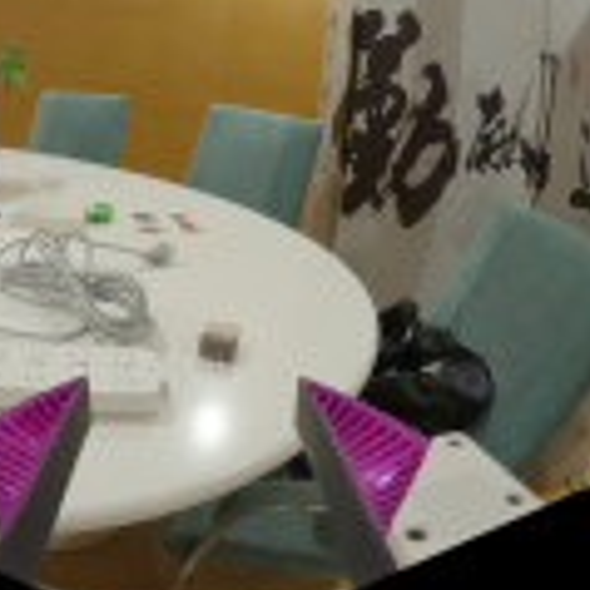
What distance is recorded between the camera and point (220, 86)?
2537mm

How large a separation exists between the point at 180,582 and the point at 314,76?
2576mm

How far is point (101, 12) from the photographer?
2313 millimetres

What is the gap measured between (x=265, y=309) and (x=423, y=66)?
121.6 centimetres

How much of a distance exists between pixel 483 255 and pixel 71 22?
3.03m

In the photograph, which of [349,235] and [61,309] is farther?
[349,235]

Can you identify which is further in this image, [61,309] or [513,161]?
[513,161]

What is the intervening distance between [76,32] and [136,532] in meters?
3.05

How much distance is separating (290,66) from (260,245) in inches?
80.27

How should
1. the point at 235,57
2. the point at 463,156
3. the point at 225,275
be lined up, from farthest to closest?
1. the point at 235,57
2. the point at 463,156
3. the point at 225,275

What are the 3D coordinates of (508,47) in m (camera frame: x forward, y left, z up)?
(1.115, -0.751, 0.739)

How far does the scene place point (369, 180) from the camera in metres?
1.53

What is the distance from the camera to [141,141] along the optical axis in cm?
273.8

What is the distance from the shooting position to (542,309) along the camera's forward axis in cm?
62.7

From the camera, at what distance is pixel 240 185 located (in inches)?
56.30

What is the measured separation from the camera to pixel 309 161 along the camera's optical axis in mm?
1360

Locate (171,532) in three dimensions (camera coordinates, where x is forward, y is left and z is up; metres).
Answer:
(0.619, 0.176, -0.403)

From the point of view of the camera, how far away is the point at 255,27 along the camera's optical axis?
2339mm

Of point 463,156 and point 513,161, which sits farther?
point 463,156

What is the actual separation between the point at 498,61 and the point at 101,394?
1.47 metres

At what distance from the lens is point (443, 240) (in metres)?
1.61

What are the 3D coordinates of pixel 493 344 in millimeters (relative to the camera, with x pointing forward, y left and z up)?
(708, -355, -99)

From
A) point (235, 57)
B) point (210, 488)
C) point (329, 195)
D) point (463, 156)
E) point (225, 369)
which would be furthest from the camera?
point (235, 57)
